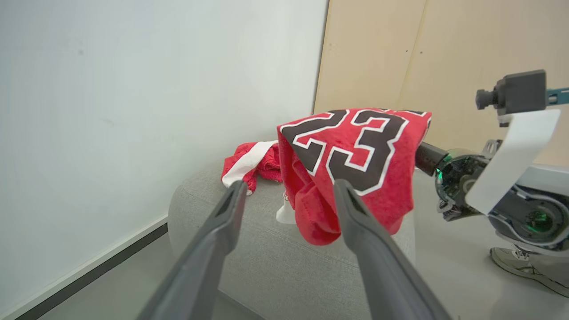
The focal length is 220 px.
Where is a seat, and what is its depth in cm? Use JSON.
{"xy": [266, 249], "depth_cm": 41.0}
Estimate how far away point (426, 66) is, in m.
1.221
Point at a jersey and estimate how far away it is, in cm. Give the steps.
Position in the image: (355, 150)
Opposite edges: (284, 184), (414, 165)
Size in pixels = √((414 − 284)² + (184 − 165)²) = 131 px
True size ≈ 11.1 cm
Distance = focal length × true size ÷ size in pixels = 220 × 11.1 ÷ 131 = 18.6 cm
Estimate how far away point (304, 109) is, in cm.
156.2
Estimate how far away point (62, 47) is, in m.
0.418
